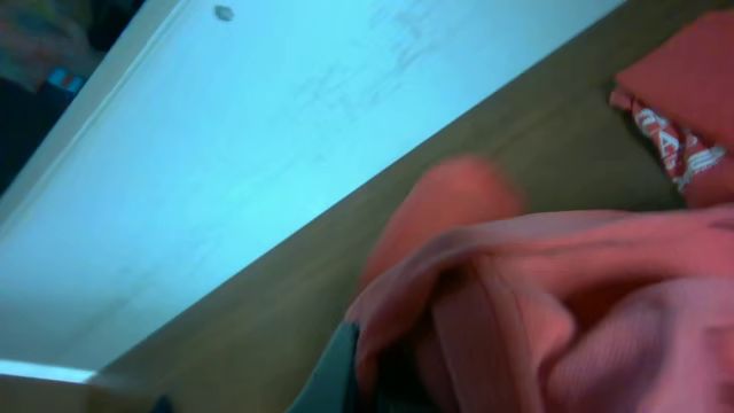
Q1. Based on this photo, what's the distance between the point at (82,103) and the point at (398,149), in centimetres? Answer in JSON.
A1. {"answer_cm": 44.2}

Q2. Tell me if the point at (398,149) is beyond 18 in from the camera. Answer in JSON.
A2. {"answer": true}

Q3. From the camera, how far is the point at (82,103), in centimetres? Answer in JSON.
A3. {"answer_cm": 47.0}

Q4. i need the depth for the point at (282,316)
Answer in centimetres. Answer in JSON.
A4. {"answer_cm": 63.3}

